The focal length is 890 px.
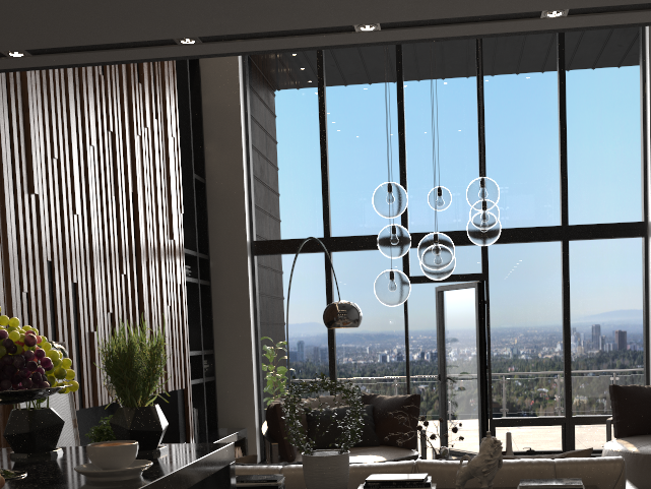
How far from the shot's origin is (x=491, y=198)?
5.95 meters

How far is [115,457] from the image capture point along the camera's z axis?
174cm

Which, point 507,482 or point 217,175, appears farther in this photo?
point 217,175

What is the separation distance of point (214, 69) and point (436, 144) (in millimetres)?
2516

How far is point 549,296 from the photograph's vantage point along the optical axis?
31.6ft

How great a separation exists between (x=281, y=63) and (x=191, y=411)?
162 inches

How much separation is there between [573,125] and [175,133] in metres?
4.22

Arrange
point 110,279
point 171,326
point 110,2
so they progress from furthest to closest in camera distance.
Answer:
point 171,326 → point 110,279 → point 110,2

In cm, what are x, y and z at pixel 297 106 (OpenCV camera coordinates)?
(-30, -148, 1023)

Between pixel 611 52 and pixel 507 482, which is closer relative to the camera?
pixel 507 482

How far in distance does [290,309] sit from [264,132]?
1.97 metres

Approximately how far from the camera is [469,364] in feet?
32.4

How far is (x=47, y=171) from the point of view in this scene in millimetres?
5794

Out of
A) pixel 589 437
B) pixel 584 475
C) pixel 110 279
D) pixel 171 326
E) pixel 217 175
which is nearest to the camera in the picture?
pixel 584 475

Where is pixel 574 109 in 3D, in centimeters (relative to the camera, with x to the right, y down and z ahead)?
(266, -142, 978)

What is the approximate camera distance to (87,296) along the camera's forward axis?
6.22 meters

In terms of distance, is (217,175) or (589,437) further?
(217,175)

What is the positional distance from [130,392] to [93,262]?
434cm

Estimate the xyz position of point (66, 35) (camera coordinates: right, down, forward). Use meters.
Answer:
(-1.02, -0.81, 3.76)

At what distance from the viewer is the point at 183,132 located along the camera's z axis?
9.60 meters

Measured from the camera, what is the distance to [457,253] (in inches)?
386

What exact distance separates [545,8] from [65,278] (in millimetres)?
3598

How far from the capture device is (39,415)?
2.19 meters
